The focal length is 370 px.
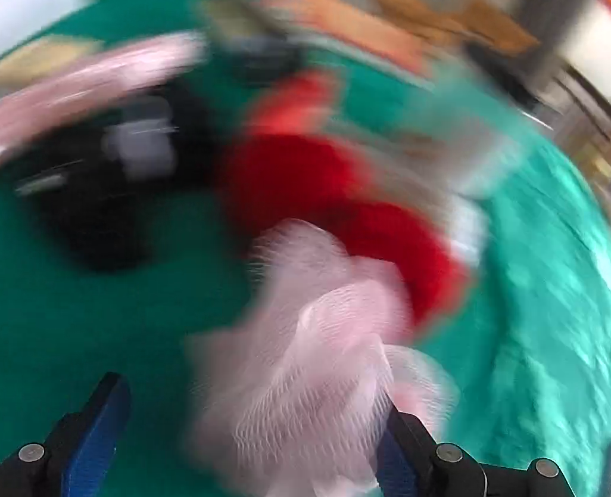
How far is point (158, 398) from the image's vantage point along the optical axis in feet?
0.355

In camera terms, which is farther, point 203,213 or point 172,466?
point 203,213

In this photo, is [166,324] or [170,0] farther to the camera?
[170,0]

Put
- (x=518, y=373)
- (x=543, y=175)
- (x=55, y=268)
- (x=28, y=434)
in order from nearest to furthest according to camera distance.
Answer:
(x=28, y=434) → (x=55, y=268) → (x=518, y=373) → (x=543, y=175)

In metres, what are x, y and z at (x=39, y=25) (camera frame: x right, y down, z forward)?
(-0.210, -0.200, 0.209)

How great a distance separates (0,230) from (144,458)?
0.359 ft

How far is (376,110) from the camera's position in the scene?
0.286 meters

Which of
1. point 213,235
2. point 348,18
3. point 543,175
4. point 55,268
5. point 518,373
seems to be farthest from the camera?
point 543,175

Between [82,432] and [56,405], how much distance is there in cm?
4.0

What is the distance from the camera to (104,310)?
11.7 centimetres

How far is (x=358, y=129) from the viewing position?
0.252 metres

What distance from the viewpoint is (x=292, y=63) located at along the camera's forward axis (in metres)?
0.201

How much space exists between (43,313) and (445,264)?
142 mm

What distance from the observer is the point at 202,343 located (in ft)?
0.414

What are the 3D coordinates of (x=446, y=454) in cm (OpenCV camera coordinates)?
(3.5, 4.6, 7.1)

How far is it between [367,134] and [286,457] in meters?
0.220

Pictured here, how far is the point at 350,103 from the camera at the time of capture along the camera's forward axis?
0.274 m

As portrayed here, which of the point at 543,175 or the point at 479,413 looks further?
the point at 543,175

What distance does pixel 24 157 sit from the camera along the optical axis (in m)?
0.115

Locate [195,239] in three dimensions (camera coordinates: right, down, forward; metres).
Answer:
(-0.046, -0.004, 0.150)

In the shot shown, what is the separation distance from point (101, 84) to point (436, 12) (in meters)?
2.054

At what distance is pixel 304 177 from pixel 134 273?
7.5 cm

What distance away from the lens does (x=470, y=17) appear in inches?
71.43
